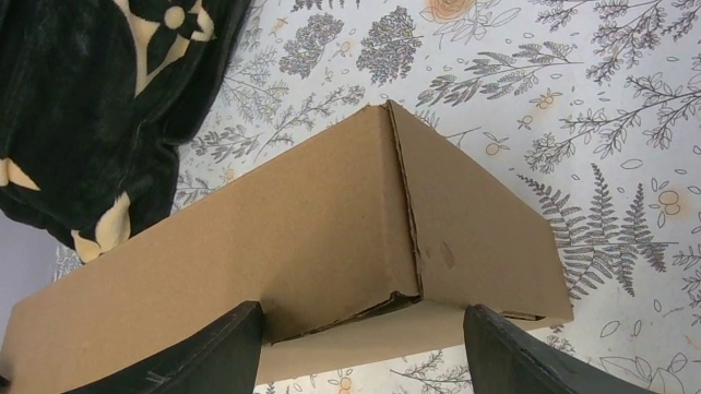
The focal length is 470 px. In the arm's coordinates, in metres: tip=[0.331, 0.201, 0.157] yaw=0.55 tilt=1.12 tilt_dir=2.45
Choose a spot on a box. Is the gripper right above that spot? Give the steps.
Box: at (370, 235)
Where the gripper would land: (364, 315)
Offset right in the image ~ 0.016 m
Offset up in the image ~ 0.021 m
Image right, in the arm's axes = (cos(yaw), sin(yaw)) = (cos(0.55), sin(0.55)) = (0.853, 0.523)
Image up, in the arm's axes = (-sin(yaw), cos(yaw)) = (-0.523, 0.853)
Move = offset right * image right + offset up * image up = 0.016 * (0.853, 0.523) + 0.021 * (-0.523, 0.853) = (0.003, 0.026) m
Goal = tip + move = (0.331, 0.201) + (0.003, 0.026) = (0.334, 0.227) m
Distance to move = sqrt(0.003**2 + 0.026**2) = 0.026 m
Lined up (within 0.02 m)? 0.026 >= 0.02, so no
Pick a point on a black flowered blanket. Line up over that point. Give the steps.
Black flowered blanket: at (61, 80)
Where the gripper would land: (364, 315)
Offset right in the image ~ -0.383 m
Offset up in the image ~ 0.227 m
Image right, in the arm's axes = (cos(yaw), sin(yaw)) = (cos(0.55), sin(0.55)) = (0.853, 0.523)
Image up, in the arm's axes = (-sin(yaw), cos(yaw)) = (-0.523, 0.853)
Move = offset right * image right + offset up * image up = -0.383 * (0.853, 0.523) + 0.227 * (-0.523, 0.853) = (-0.445, -0.007) m
Goal = tip + move = (0.331, 0.201) + (-0.445, -0.007) = (-0.114, 0.194) m
Distance to move = sqrt((-0.445)**2 + (-0.007)**2) = 0.445 m
Lined up before moving (within 0.02 m)? 0.445 >= 0.02, so no
